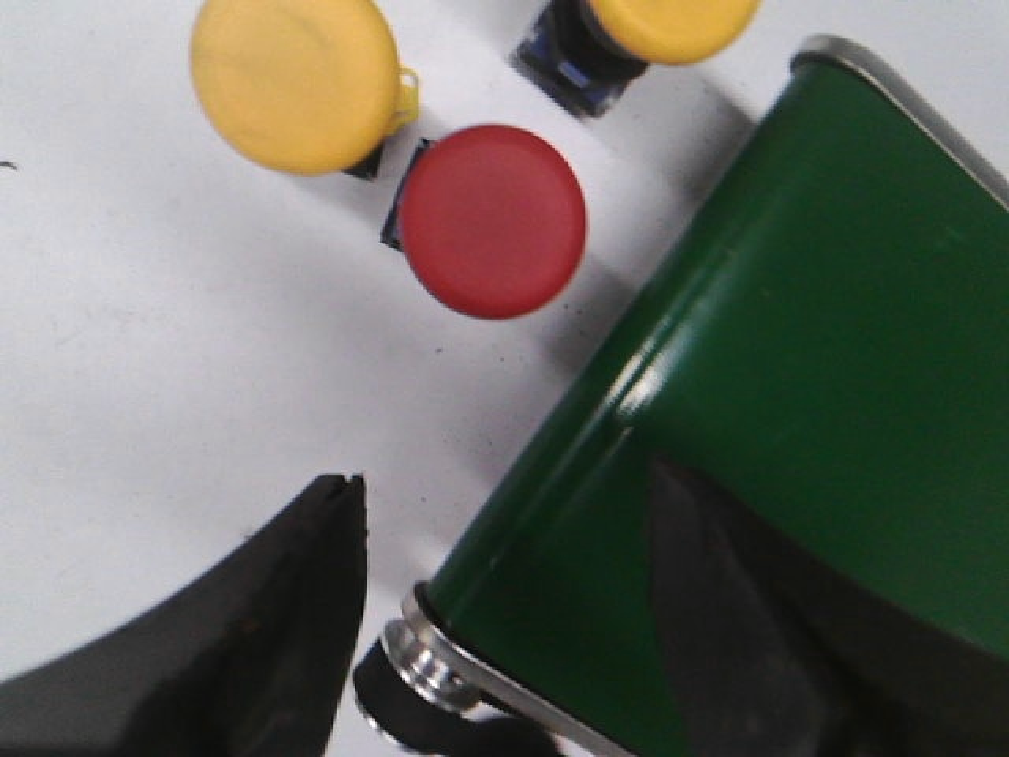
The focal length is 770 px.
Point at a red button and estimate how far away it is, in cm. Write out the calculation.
Location: (492, 212)
Endpoints: (492, 125), (492, 317)
Apparent span = 317 − 125 = 192 px
Actual span ≈ 3.8 cm
Depth = focal length × actual span / apparent span = 770 × 3.8 / 192 = 15.2 cm
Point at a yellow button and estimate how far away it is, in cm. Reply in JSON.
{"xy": [303, 85], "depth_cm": 14.4}
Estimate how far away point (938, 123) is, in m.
0.170
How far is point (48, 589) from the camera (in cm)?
22.4
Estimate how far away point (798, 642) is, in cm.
7.5
